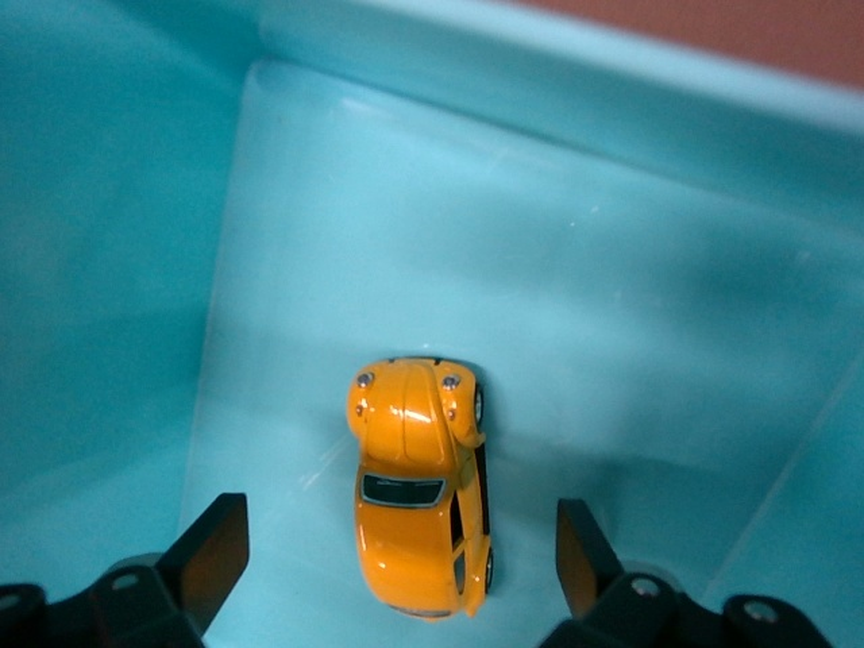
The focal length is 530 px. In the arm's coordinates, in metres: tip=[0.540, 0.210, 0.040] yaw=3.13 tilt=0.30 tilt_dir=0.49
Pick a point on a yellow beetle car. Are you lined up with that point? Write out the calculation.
Yellow beetle car: at (416, 501)
Going straight down, the gripper lands at: (412, 511)
Error right in the picture ~ 0.001 m
Error up in the picture ~ 0.003 m
Picture right, in the arm's axes = (cos(yaw), sin(yaw)) = (cos(3.13), sin(3.13)) = (-1.000, 0.012)
Picture up, in the arm's axes = (-sin(yaw), cos(yaw)) = (-0.012, -1.000)
Move = error right * picture right + error up * picture up = 0.001 * (-1.000, 0.012) + 0.003 * (-0.012, -1.000) = (-0.001, -0.003) m
Target = tip + move = (0.540, 0.210) + (-0.001, -0.003) = (0.539, 0.207) m
Length of the move = sqrt((-0.001)**2 + (-0.003)**2) = 0.003 m
Lined up (within 0.02 m)? 0.003 < 0.02, so yes
